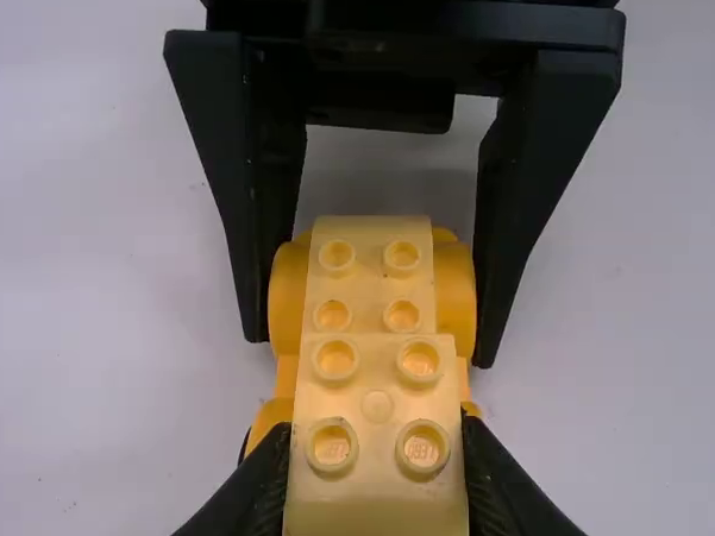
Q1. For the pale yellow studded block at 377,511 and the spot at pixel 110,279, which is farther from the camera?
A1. The spot at pixel 110,279, it's more distant.

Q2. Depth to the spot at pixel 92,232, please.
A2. It's 17.8 centimeters away.

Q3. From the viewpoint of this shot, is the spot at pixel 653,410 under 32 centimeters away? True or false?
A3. true

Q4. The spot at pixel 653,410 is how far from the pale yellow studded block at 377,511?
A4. About 9.9 centimeters.

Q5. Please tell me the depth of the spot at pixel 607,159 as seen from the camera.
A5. Estimated at 17.8 centimeters.

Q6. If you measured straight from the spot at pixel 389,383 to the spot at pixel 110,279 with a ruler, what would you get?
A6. 12.1 centimeters or so.

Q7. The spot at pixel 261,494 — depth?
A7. It's about 6.6 centimeters away.

